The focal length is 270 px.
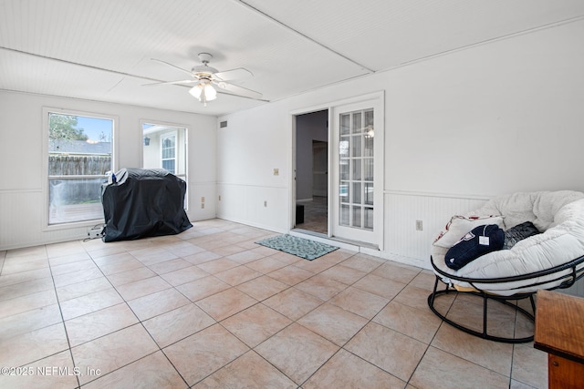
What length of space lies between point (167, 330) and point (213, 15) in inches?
102

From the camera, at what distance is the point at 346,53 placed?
3.05 metres

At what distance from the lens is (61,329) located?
208 centimetres

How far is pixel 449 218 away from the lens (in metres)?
3.10

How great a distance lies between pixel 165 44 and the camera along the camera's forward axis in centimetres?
277

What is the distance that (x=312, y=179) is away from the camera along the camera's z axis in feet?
30.5

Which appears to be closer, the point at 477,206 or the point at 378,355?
the point at 378,355

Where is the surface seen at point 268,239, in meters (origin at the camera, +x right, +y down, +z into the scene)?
(-0.41, 0.78, 4.71)

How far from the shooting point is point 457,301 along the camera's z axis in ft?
8.25

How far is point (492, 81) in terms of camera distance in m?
2.79

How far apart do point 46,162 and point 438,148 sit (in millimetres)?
5989

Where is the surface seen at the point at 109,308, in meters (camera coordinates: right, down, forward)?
(-1.62, 1.01, 2.39)

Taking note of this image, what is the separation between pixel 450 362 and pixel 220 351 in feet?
4.95

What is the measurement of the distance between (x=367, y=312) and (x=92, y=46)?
12.4 feet

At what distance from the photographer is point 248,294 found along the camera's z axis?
265 centimetres

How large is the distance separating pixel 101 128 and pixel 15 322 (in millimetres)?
3951

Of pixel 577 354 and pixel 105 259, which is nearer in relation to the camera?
pixel 577 354

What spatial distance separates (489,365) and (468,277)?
54 centimetres

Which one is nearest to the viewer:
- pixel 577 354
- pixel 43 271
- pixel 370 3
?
pixel 577 354

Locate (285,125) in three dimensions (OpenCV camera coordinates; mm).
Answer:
(-126, -1279, 4957)

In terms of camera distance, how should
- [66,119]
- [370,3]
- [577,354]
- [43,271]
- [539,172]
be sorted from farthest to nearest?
[66,119]
[43,271]
[539,172]
[370,3]
[577,354]

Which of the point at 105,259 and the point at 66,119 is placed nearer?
the point at 105,259

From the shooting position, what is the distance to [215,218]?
6660 mm
